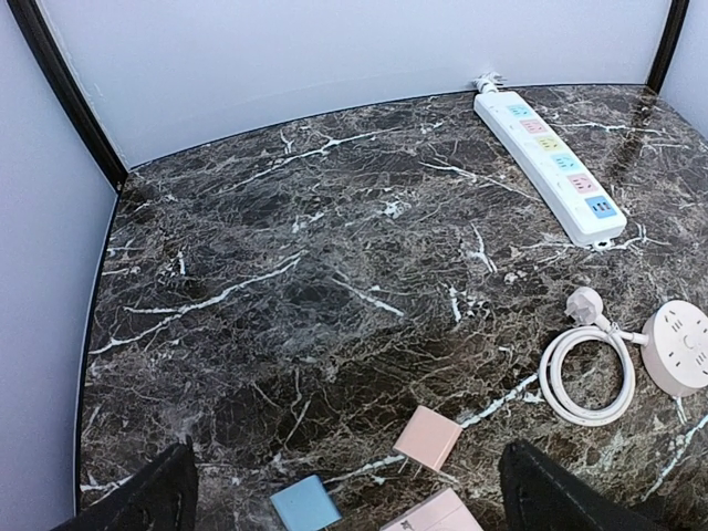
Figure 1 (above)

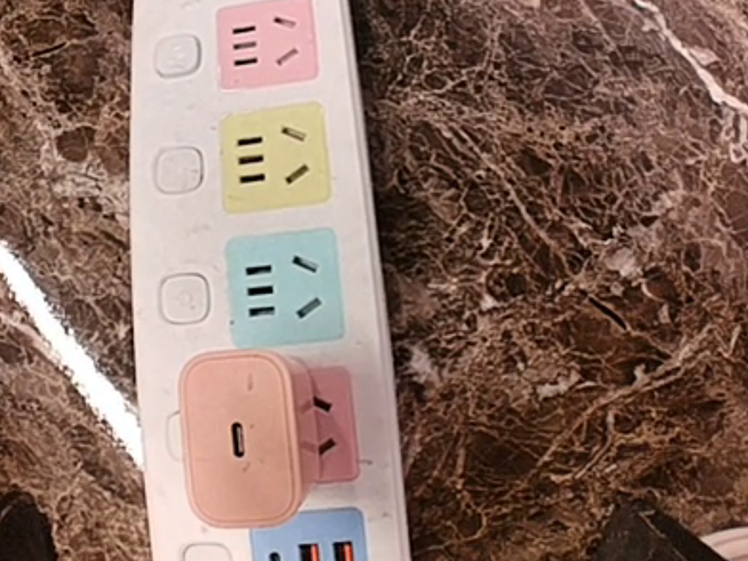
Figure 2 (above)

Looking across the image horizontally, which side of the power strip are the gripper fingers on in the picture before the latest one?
left
